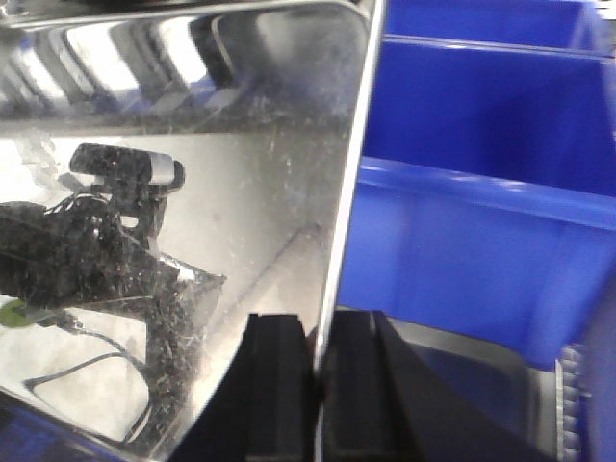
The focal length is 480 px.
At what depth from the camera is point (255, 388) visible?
8.8 centimetres

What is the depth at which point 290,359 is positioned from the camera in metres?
0.096

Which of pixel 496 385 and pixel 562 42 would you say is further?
pixel 562 42

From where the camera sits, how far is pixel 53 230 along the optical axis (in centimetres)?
20.7

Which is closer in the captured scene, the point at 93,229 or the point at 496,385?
the point at 93,229

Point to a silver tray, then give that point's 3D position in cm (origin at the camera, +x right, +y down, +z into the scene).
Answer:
(193, 192), at (-4.3, -0.9, 18.1)

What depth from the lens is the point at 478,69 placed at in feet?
1.908

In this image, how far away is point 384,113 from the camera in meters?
0.659

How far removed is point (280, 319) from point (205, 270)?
71mm

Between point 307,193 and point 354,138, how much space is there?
29 millimetres

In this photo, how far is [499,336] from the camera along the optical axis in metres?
0.410

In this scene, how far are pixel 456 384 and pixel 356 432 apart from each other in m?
0.363

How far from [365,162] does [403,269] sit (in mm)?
107

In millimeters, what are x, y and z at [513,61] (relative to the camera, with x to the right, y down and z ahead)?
(239, -180, 557)

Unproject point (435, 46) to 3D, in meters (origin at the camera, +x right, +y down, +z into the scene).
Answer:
(0.155, -0.207, 0.583)

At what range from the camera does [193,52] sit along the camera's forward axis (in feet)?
0.647

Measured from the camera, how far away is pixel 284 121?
0.169 m

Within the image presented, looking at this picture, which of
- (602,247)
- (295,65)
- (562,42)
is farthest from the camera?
(562,42)
